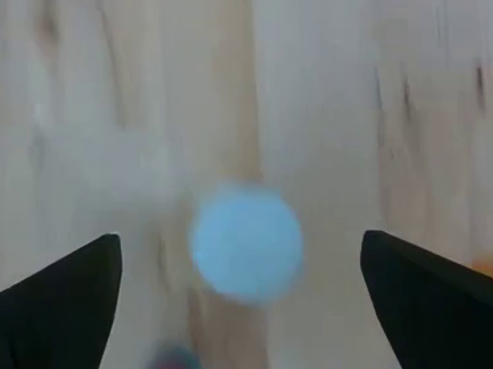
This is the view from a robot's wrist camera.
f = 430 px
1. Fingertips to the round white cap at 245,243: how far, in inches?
About 0.3 in.
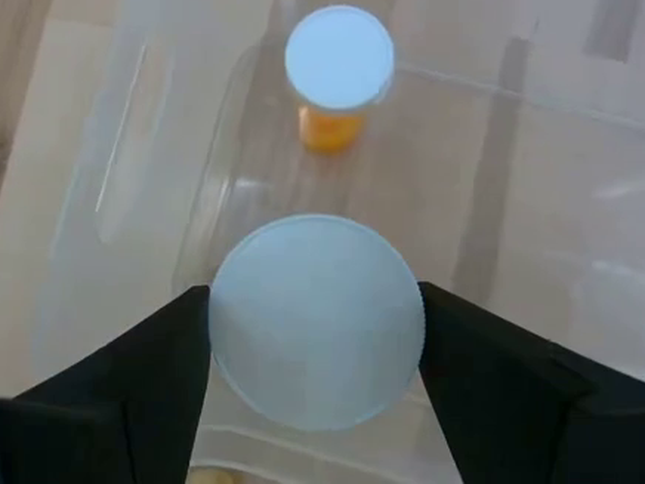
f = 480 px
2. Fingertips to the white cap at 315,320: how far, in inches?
About 0.5 in.
